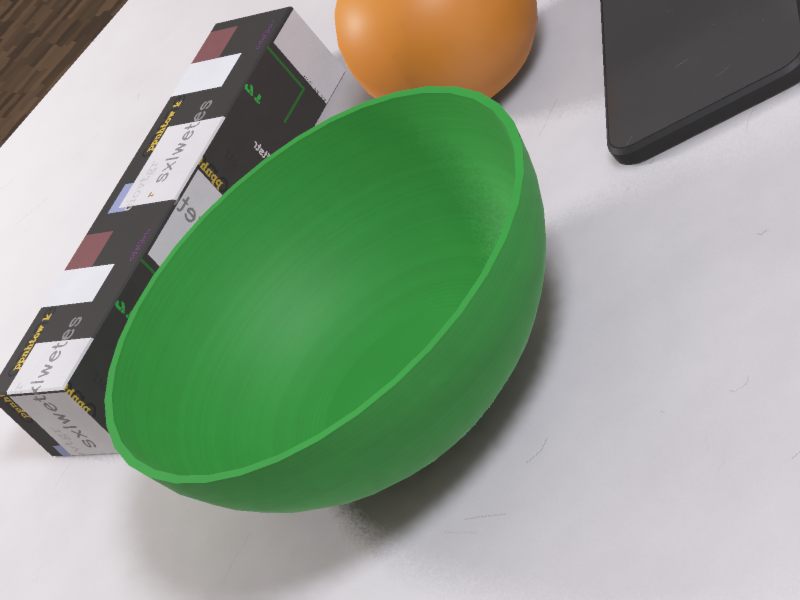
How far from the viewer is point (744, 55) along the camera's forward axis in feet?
2.672

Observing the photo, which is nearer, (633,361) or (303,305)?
(633,361)

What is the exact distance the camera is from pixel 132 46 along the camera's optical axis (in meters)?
1.134

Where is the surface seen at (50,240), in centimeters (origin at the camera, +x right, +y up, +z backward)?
(-15.0, 2.6, -105.1)

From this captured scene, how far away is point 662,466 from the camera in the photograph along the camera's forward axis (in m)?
0.713

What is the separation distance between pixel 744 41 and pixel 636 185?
0.061 meters

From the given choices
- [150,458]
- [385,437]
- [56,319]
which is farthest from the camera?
[56,319]

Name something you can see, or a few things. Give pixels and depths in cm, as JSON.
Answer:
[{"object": "box", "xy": [154, 206], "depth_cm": 92.6}]

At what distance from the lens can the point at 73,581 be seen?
0.861m

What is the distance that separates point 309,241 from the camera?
85.6 cm

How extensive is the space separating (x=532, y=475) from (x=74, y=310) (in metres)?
0.234

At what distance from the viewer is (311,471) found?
28.63 inches

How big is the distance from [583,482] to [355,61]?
223mm

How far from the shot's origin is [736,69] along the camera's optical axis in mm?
812

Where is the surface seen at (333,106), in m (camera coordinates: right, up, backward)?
(-0.027, 0.077, -0.979)

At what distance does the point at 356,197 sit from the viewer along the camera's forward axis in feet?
2.790

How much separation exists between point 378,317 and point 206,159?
12.5 cm

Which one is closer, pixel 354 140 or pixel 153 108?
pixel 354 140
